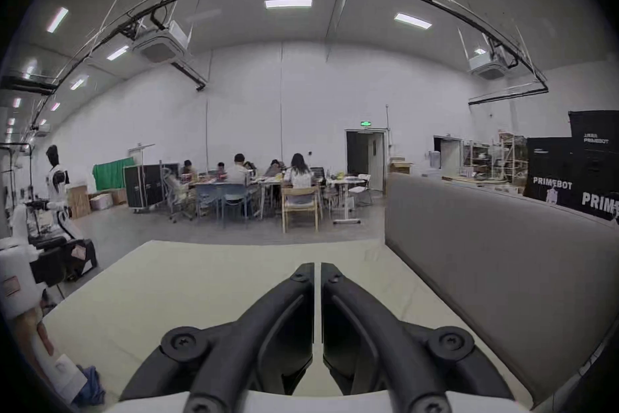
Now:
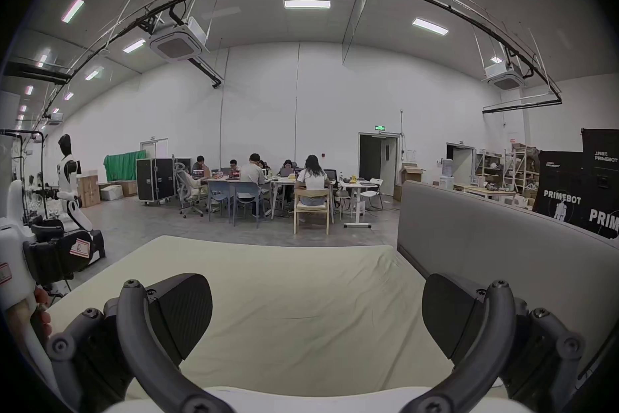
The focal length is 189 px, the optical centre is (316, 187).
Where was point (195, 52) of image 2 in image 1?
[177, 56]
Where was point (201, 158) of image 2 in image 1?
[188, 162]
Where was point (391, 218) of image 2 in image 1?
[380, 212]
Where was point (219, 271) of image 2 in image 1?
[208, 272]
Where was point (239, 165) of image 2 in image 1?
[227, 167]
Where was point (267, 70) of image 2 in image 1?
[250, 71]
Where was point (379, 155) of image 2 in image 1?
[366, 150]
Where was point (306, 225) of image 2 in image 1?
[295, 223]
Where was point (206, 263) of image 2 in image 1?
[196, 265]
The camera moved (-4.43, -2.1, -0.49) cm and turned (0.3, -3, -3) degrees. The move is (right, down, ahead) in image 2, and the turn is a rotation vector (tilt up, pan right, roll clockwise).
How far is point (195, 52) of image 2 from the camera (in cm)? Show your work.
In image 1: (177, 56)
Lens distortion: too large to triangulate
Depth by eye ~ 253.9 cm
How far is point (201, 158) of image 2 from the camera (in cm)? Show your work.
In image 1: (188, 162)
Lens distortion: too large to triangulate
Depth by eye ~ 451.4 cm
